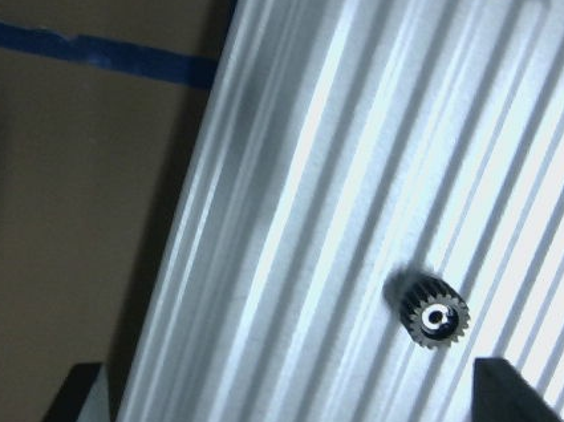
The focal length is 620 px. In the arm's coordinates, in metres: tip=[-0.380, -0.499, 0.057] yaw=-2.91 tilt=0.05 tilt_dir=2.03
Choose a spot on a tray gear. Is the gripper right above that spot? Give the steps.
Tray gear: pixel (434, 316)
Where the gripper would land: (273, 296)
Gap right in the picture ≈ 0.055 m
Gap up in the picture ≈ -0.007 m
Picture right, in the arm's axes = (cos(yaw), sin(yaw)) = (cos(-2.91), sin(-2.91)) = (-0.973, -0.230)
Picture up, in the arm's axes = (-sin(yaw), cos(yaw)) = (0.230, -0.973)
Move = gap right × picture right + gap up × picture up = 0.055 × (-0.973, -0.230) + (-0.007) × (0.230, -0.973) = (-0.055, -0.006) m
Target = tip + move = (-0.380, -0.499) + (-0.055, -0.006) = (-0.435, -0.505) m
Length of the move = √((-0.055)² + (-0.006)²) = 0.055 m
Lined up (within 0.02 m)? 0.055 ≥ 0.02, so no
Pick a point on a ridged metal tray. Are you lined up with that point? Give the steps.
Ridged metal tray: pixel (344, 102)
Where the gripper would land: (273, 296)
Gap right in the picture ≈ 0.024 m
Gap up in the picture ≈ 0.067 m
Picture right, in the arm's axes = (cos(yaw), sin(yaw)) = (cos(-2.91), sin(-2.91)) = (-0.973, -0.230)
Picture up, in the arm's axes = (-sin(yaw), cos(yaw)) = (0.230, -0.973)
Move = gap right × picture right + gap up × picture up = 0.024 × (-0.973, -0.230) + 0.067 × (0.230, -0.973) = (-0.008, -0.071) m
Target = tip + move = (-0.380, -0.499) + (-0.008, -0.071) = (-0.388, -0.570) m
Length of the move = √((-0.008)² + (-0.071)²) = 0.071 m
Lined up (within 0.02 m)? 0.071 ≥ 0.02, so no
